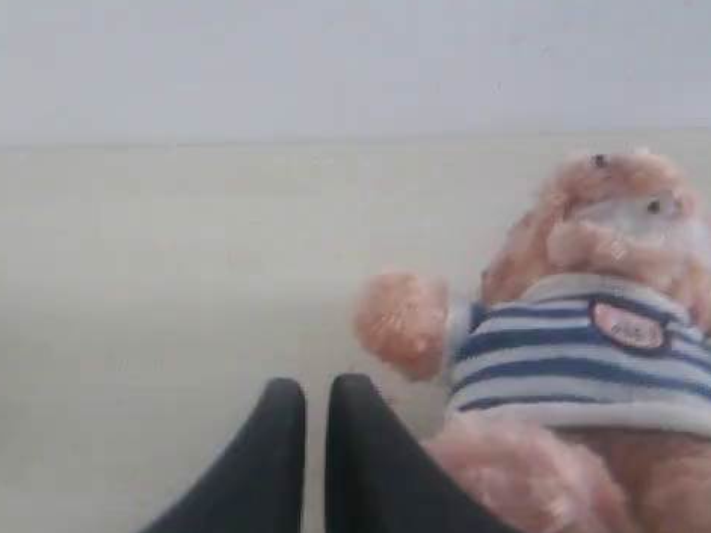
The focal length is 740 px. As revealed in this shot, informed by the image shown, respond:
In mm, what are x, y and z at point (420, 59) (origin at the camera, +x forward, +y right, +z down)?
(660, 57, -182)

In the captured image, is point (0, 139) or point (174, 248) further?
point (0, 139)

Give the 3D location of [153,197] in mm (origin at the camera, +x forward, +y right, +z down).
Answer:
(605, -167, -57)

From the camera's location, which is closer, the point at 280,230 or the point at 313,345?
the point at 313,345

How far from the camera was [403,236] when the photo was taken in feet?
1.797

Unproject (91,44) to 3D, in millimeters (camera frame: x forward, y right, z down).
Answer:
(634, -228, -191)

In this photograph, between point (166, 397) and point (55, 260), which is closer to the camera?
point (166, 397)

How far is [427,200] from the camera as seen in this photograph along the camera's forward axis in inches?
23.51

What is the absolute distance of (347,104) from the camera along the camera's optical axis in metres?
0.682

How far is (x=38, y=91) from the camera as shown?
65.9 cm

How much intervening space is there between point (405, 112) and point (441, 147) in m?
0.047

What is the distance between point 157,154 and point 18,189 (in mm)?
124

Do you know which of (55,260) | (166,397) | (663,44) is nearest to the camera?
(166,397)

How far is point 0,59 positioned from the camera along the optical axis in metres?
0.637

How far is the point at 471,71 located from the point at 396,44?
73 millimetres

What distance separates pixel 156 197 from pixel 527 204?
0.298 metres

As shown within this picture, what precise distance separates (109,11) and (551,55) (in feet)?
1.254

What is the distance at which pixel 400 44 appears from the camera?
0.650 meters

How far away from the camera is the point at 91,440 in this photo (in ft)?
1.222

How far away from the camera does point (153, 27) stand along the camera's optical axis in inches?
24.76

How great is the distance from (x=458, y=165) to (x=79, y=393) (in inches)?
15.01

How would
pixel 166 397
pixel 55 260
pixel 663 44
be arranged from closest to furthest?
pixel 166 397
pixel 55 260
pixel 663 44

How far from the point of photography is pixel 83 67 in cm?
64.7
